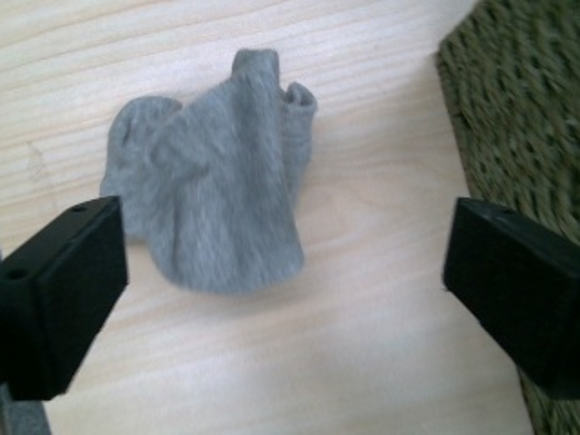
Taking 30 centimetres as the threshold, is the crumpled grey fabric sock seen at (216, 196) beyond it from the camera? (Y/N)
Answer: N
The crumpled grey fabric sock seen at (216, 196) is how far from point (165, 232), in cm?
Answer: 3.1 centimetres
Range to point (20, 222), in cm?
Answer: 19.1 centimetres
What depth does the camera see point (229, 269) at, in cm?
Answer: 17.3 centimetres
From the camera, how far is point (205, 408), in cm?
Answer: 19.8 centimetres
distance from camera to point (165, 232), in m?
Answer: 0.178 metres
